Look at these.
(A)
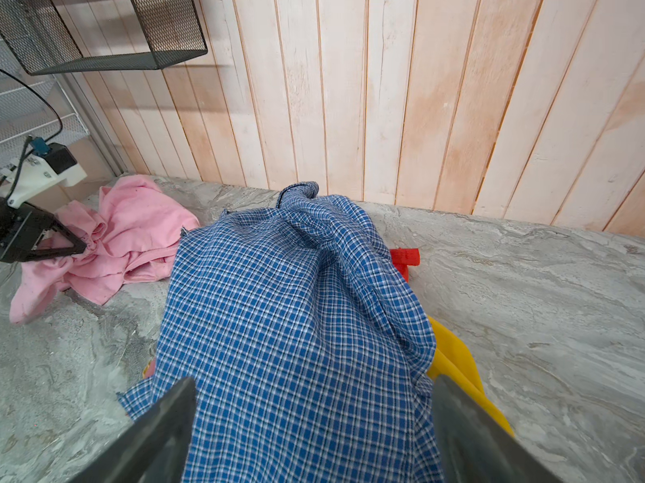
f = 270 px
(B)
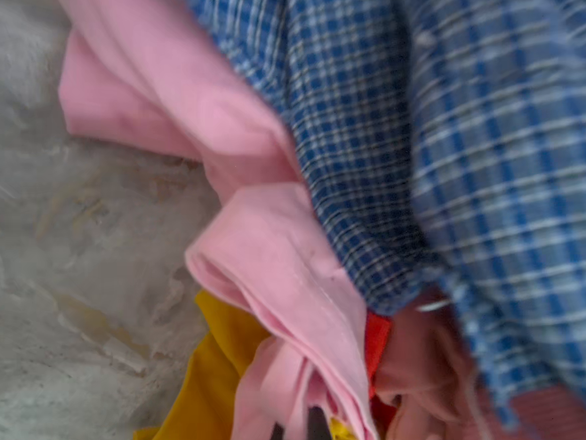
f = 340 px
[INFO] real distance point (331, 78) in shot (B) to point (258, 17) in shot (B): 29 millimeters
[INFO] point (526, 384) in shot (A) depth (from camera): 290 millimeters
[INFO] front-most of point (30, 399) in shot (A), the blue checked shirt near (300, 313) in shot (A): the blue checked shirt near (300, 313) in shot (A)
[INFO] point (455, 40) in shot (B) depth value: 78 millimeters
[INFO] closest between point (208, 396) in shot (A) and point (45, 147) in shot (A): point (208, 396) in shot (A)
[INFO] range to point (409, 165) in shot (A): 485 millimeters
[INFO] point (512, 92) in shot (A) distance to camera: 377 millimeters
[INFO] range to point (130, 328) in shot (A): 375 millimeters
